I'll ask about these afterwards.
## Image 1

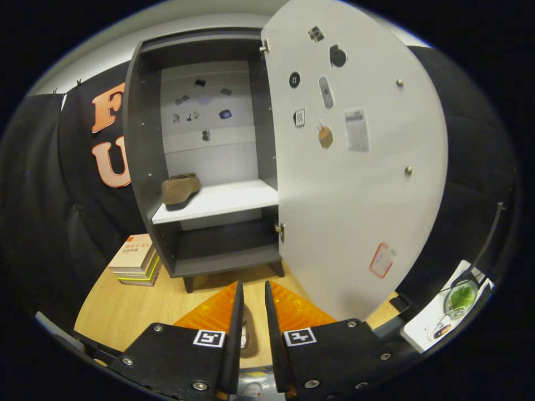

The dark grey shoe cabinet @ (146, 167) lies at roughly 37 cm from the camera.
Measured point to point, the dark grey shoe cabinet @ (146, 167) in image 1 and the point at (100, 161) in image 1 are 59 cm apart.
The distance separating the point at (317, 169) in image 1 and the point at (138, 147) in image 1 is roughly 38 cm.
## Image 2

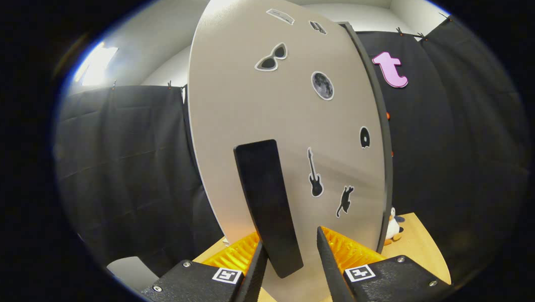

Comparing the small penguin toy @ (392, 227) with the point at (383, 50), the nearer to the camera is the small penguin toy @ (392, 227).
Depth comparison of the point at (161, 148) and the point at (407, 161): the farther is the point at (161, 148).
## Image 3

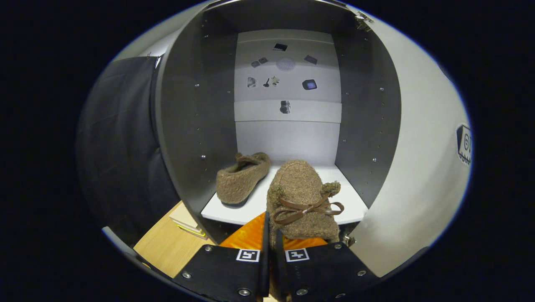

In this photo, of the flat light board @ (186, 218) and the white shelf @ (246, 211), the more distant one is the flat light board.
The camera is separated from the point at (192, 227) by 36 cm.
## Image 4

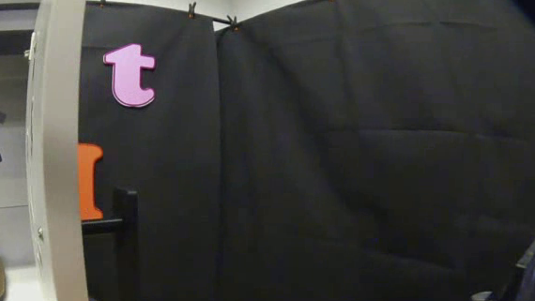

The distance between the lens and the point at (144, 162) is 94 cm.
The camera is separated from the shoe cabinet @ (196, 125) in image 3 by 22 cm.
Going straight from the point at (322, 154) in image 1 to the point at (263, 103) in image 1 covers 36 cm.
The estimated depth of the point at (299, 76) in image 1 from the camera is 22 cm.
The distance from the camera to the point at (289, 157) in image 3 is 45 cm.
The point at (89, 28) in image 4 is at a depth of 85 cm.
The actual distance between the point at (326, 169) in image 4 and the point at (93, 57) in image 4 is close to 82 cm.
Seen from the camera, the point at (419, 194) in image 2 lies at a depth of 60 cm.
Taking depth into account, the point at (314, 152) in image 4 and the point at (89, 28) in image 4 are 87 cm apart.
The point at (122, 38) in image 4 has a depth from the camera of 93 cm.
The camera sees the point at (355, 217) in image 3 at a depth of 19 cm.
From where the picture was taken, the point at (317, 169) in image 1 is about 26 cm away.
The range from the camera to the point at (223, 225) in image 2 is 12 cm.
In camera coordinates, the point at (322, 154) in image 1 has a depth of 24 cm.
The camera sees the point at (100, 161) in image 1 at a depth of 60 cm.
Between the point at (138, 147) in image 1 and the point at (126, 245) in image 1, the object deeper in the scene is the point at (126, 245) in image 1.
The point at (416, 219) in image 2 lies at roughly 47 cm from the camera.
